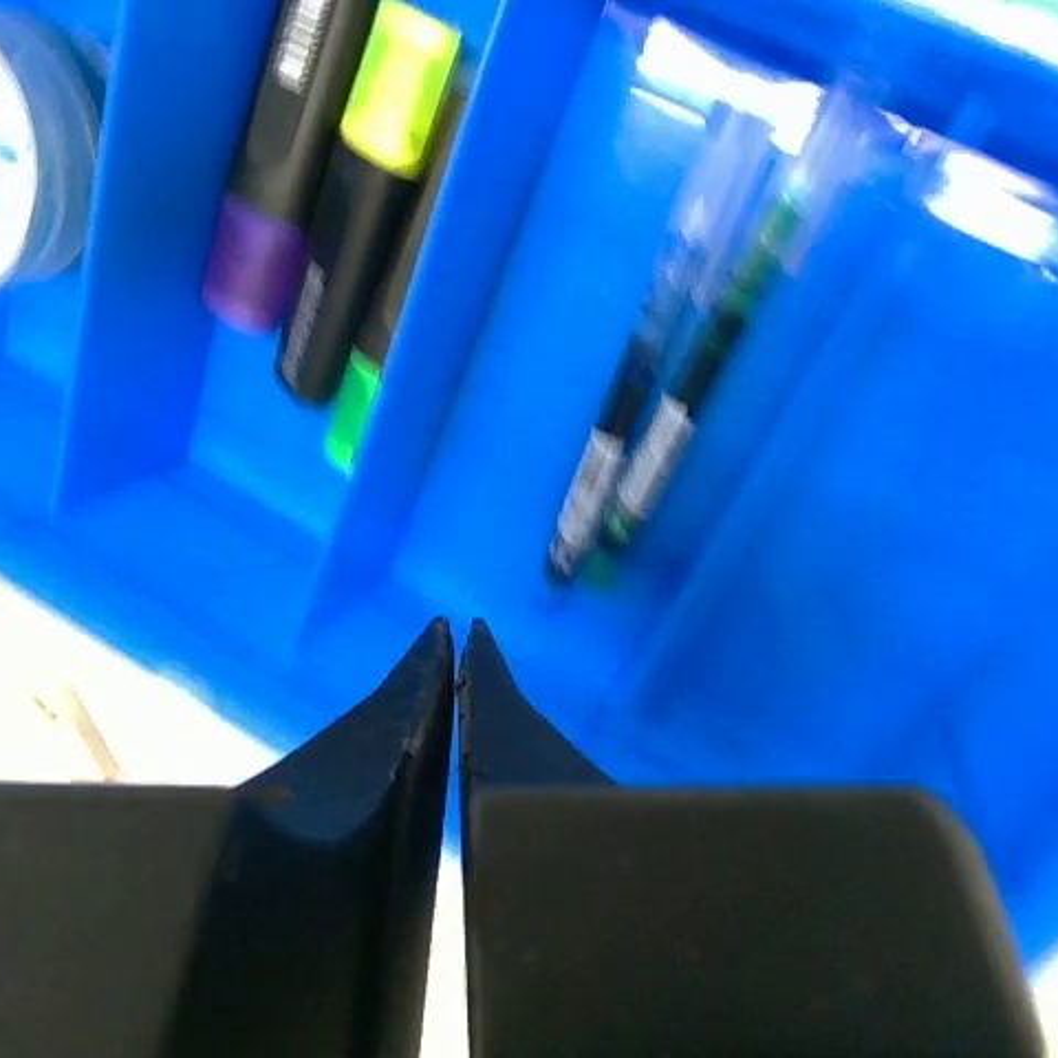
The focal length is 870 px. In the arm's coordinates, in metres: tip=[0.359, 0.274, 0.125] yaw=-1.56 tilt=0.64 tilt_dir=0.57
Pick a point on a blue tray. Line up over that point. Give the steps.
Blue tray: at (918, 560)
Spot straight below the gripper: (600, 489)
Gap right in the picture ≈ 0.082 m
Gap up in the picture ≈ -0.012 m
Picture right, in the arm's axes = (cos(yaw), sin(yaw)) = (cos(-1.56), sin(-1.56)) = (0.011, -1.000)
Picture up, in the arm's axes = (-sin(yaw), cos(yaw)) = (1.000, 0.011)
Move = gap right * picture right + gap up * picture up = 0.082 * (0.011, -1.000) + (-0.012) * (1.000, 0.011) = (-0.011, -0.082) m
New position = tip + move = (0.359, 0.274) + (-0.011, -0.082) = (0.348, 0.192) m
Distance to move = sqrt((-0.011)^2 + (-0.082)^2) = 0.083 m
Lined up to begin with (within 0.02 m)? 0.083 >= 0.02, so no
